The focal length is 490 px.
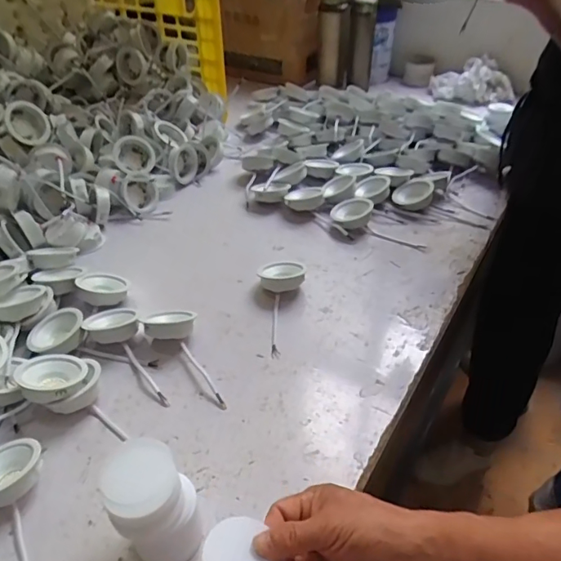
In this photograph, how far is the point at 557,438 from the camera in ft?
4.547

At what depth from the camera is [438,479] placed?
48.65 inches

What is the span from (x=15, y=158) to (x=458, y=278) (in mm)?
740

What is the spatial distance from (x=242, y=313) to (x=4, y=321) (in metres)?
0.297

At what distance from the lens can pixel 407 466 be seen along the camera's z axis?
123.8cm

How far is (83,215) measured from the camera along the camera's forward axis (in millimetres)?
795

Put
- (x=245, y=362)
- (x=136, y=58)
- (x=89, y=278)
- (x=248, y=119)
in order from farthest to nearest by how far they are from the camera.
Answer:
(x=248, y=119) → (x=136, y=58) → (x=89, y=278) → (x=245, y=362)

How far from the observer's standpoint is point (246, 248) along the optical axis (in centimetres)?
79.1

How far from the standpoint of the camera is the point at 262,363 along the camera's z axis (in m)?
0.598

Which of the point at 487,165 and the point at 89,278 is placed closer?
the point at 89,278

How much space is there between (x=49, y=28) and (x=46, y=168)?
0.546 meters

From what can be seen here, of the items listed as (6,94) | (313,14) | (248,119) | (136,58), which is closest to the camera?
(6,94)

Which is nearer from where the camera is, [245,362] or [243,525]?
[243,525]

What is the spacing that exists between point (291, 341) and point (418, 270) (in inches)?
9.73

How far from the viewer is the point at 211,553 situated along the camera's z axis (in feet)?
1.096

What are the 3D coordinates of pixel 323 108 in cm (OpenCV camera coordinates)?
(10.1, -40.0, 116.9)

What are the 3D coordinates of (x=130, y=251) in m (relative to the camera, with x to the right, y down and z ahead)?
(-0.234, -0.044, 0.768)

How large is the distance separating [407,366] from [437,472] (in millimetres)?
792

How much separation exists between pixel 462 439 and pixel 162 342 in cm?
93.5

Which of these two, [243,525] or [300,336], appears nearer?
[243,525]

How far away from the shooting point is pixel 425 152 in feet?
3.236

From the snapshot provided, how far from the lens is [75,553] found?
423mm

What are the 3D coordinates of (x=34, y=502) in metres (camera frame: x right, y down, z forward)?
(-0.234, 0.212, 0.459)
